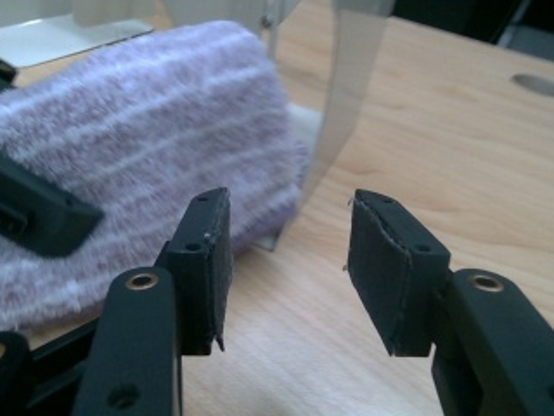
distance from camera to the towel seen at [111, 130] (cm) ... 12
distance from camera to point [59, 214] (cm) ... 12
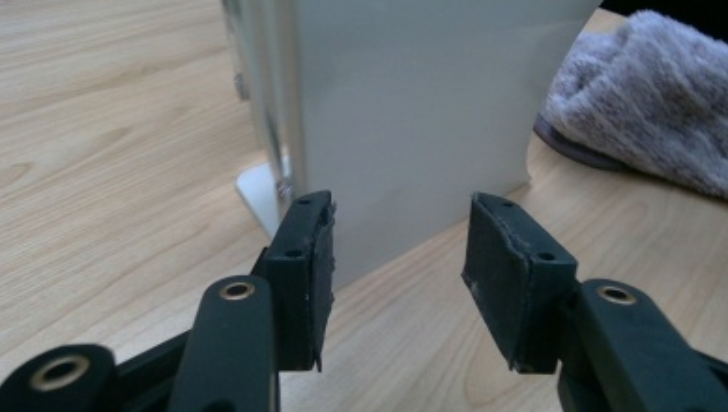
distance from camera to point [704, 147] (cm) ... 22
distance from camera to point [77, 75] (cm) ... 26
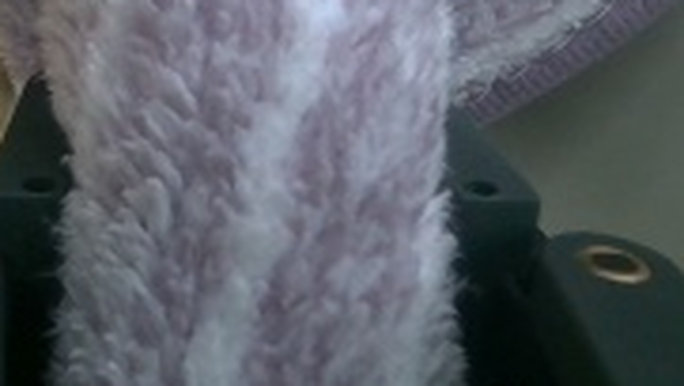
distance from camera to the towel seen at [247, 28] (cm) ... 7
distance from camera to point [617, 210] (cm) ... 17
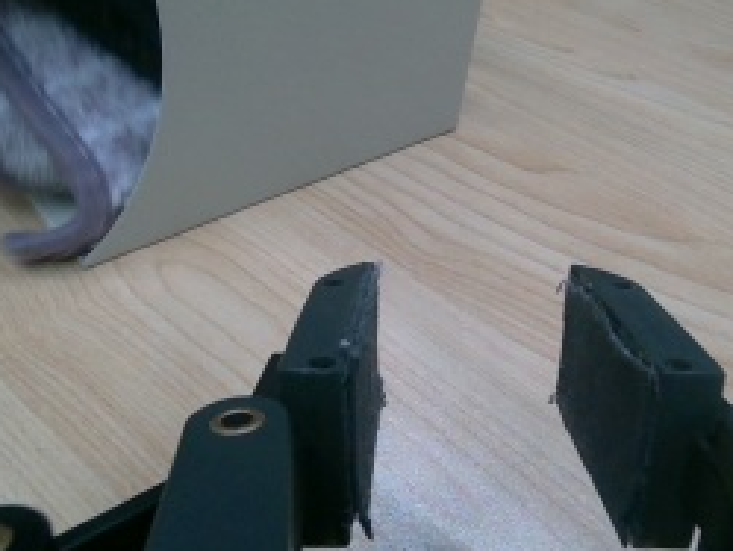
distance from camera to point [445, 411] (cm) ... 15
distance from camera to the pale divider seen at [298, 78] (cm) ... 18
